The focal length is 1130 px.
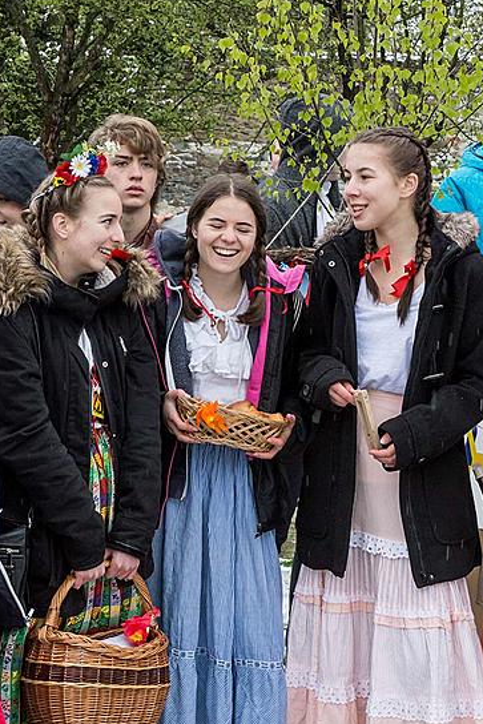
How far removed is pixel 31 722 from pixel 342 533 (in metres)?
1.16

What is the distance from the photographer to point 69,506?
3.23 m

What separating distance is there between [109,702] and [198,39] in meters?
14.2

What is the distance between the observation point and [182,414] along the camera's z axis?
3.57 m

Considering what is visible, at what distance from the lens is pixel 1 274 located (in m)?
3.28

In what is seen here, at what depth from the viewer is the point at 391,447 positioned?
3590 millimetres

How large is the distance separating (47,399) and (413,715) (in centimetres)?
159

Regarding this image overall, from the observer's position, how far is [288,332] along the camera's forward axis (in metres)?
3.86

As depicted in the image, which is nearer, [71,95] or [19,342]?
[19,342]

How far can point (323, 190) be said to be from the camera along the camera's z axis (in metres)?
6.17

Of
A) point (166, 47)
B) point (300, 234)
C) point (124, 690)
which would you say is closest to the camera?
point (124, 690)

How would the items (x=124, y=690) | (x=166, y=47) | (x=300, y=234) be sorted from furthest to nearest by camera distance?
(x=166, y=47)
(x=300, y=234)
(x=124, y=690)

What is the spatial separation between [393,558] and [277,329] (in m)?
0.85

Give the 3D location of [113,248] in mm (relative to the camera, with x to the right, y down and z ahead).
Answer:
(-393, -350, 3482)

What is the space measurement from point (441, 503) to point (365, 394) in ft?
1.53

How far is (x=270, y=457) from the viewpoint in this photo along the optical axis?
365 cm

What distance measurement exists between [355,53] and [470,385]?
3.72m

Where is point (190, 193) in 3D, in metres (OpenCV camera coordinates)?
(-0.82, -2.73, 18.33)

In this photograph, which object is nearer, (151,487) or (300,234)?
(151,487)

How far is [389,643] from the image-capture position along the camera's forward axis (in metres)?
3.73

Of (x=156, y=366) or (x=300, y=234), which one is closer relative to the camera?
(x=156, y=366)

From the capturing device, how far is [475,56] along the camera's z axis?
20.4ft

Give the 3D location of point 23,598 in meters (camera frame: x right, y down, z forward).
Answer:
(-0.62, 0.67, 3.20)
